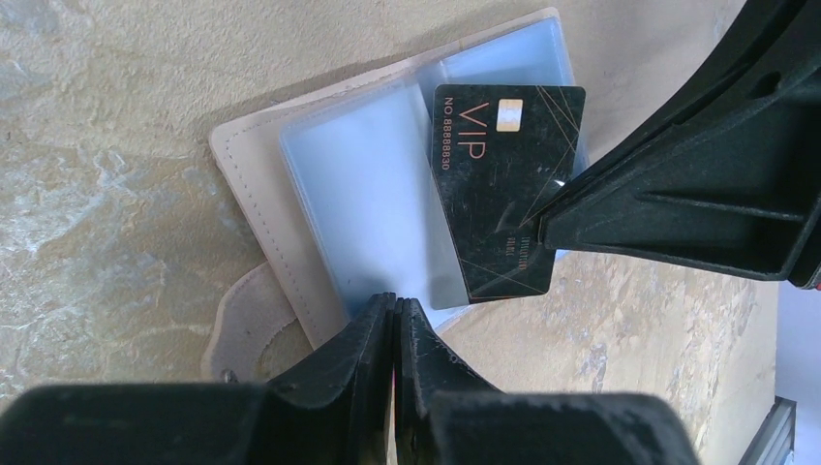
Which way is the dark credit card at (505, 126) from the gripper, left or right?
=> I'd say right.
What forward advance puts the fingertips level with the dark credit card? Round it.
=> Looks like 4 cm.
